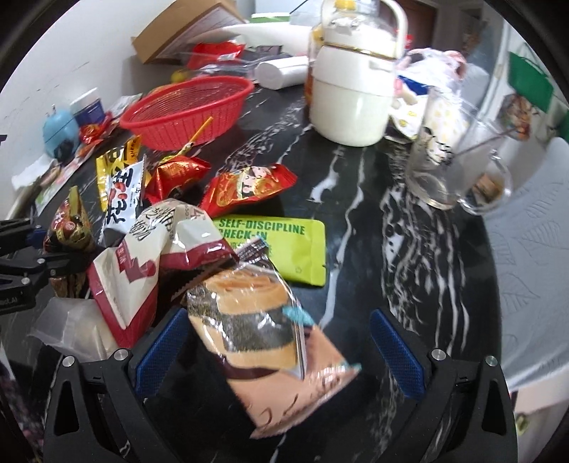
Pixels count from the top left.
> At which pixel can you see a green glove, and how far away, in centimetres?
I can't spot any green glove.
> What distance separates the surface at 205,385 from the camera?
Close to 10.4cm.
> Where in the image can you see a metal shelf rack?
I can't find the metal shelf rack in this picture.
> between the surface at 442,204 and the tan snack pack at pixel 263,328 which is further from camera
The farther one is the surface at 442,204.
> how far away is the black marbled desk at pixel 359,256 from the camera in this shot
Roughly 15.3cm.
